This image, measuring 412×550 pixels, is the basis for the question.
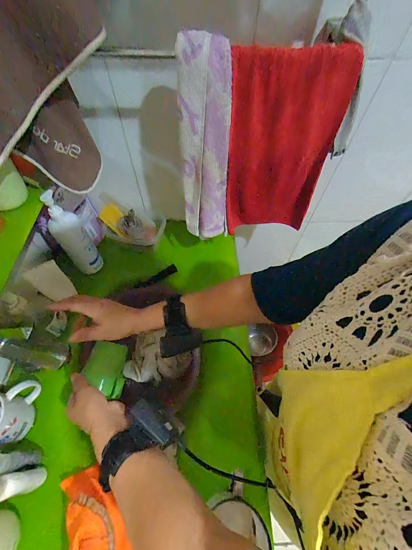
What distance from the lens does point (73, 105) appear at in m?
0.37

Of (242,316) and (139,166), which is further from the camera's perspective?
(139,166)

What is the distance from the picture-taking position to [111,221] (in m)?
0.64

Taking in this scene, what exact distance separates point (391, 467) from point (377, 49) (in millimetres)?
570

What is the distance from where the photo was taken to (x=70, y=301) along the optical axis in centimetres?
38.5

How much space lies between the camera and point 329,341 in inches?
9.68

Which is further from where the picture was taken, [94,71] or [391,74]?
[391,74]

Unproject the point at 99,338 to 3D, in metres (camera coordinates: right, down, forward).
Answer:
(-0.170, 0.102, 0.388)

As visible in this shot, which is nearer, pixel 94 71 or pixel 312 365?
pixel 312 365

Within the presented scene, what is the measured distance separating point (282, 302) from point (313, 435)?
18.5 centimetres

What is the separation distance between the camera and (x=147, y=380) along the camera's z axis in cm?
54.5

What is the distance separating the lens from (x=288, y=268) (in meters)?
0.36

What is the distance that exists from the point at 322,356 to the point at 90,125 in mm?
607

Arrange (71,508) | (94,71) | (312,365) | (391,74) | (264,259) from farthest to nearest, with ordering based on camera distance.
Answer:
(264,259) → (391,74) → (94,71) → (71,508) → (312,365)

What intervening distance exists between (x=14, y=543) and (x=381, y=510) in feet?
1.70

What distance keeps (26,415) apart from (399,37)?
0.92 metres

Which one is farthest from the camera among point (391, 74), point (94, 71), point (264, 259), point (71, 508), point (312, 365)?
point (264, 259)

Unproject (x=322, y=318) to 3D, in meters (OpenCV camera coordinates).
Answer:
(0.119, 0.045, 0.247)

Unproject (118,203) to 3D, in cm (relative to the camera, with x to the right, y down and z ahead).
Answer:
(-24.1, -19.7, 66.2)

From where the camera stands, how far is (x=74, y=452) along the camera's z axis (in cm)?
46.3

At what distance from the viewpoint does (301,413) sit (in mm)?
254

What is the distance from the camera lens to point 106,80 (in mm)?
433

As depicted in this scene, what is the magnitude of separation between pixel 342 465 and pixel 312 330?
115 millimetres
